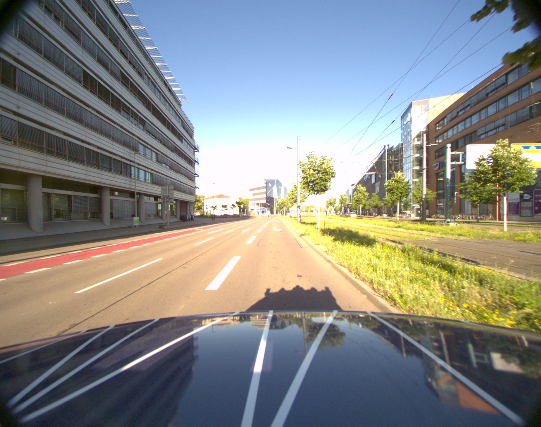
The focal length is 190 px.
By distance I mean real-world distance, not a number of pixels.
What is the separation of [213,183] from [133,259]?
37.6 metres

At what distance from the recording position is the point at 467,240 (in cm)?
1105

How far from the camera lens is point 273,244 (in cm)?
980

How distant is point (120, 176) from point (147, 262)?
59.7 feet

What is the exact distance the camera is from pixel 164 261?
706 centimetres

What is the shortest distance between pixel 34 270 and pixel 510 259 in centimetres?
1651

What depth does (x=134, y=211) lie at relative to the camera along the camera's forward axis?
2407 centimetres

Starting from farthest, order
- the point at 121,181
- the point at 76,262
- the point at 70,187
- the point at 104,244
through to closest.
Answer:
the point at 121,181 > the point at 70,187 > the point at 104,244 > the point at 76,262

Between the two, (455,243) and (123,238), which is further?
(123,238)

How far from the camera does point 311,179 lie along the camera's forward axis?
12.1 m

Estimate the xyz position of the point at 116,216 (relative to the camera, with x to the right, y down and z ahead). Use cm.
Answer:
(-1710, 5, 2101)

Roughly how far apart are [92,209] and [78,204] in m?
1.54

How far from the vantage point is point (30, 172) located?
39.7 feet

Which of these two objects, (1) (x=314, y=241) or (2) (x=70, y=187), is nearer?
(1) (x=314, y=241)

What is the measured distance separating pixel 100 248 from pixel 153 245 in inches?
112

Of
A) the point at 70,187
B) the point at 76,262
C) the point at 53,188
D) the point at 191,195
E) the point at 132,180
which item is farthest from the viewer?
the point at 191,195

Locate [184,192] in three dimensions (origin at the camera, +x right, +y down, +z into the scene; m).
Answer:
(-17.59, -4.69, 38.38)

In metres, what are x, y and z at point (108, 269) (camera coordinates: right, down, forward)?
(-5.38, 1.78, 6.25)

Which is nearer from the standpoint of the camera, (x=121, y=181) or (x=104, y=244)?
(x=104, y=244)

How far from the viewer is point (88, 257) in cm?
823

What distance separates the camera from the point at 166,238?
47.2 feet

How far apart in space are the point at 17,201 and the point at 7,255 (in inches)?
255

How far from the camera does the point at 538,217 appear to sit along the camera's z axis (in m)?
24.8
